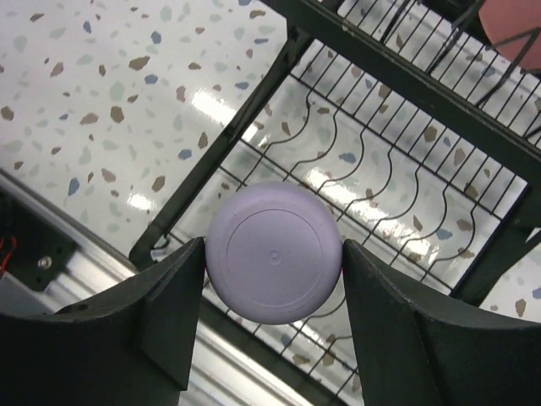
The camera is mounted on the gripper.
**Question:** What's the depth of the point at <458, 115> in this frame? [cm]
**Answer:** That's 13.1 cm.

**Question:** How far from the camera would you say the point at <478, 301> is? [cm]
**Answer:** The point at <478, 301> sits about 29.5 cm away.

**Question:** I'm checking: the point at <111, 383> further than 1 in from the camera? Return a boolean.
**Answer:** true

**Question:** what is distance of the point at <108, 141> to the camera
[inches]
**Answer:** Around 15.3 in.

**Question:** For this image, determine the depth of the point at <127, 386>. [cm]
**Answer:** Its depth is about 7.2 cm.

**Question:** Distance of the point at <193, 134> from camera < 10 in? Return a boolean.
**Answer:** false

